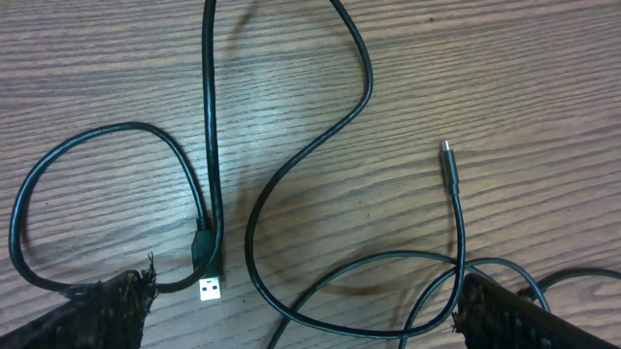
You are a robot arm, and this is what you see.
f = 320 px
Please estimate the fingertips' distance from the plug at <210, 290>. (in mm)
Distance is 112 mm.
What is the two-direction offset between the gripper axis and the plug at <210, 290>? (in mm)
Go 58 mm left and 69 mm down.
